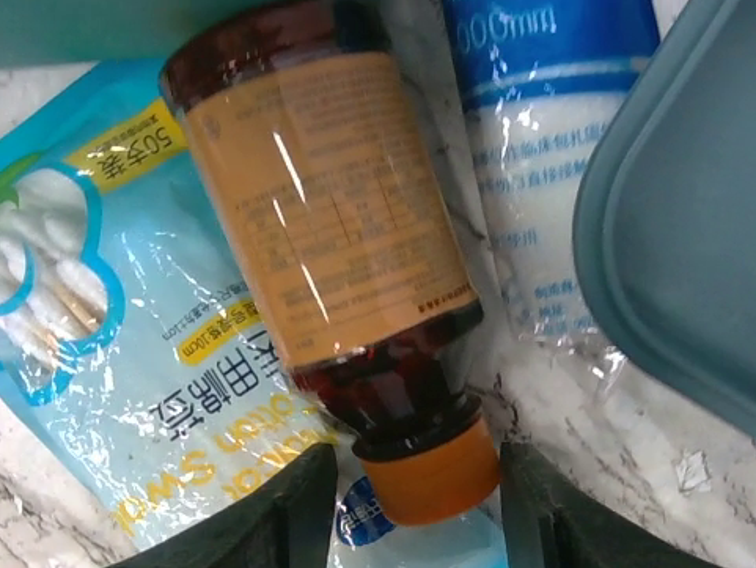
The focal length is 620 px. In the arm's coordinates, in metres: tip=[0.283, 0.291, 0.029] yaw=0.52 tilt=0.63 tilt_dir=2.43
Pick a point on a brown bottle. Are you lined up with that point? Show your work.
Brown bottle: at (288, 96)
Going straight down, the gripper lands at: (417, 451)
Offset right in the picture: about -0.012 m
Offset up in the picture: about 0.075 m
Picture right, in the arm's axes = (cos(yaw), sin(yaw)) = (cos(0.52), sin(0.52)) = (0.868, 0.497)
Picture up, in the arm's axes = (-sin(yaw), cos(yaw)) = (-0.497, 0.868)
Move = offset right * picture right + offset up * picture up = -0.012 * (0.868, 0.497) + 0.075 * (-0.497, 0.868) = (-0.048, 0.059) m
Target = tip + move = (0.283, 0.291) + (-0.048, 0.059) = (0.235, 0.350) m
Length of the move = sqrt((-0.048)^2 + 0.059^2) = 0.076 m
Lined up (within 0.02 m)? 0.076 >= 0.02, so no
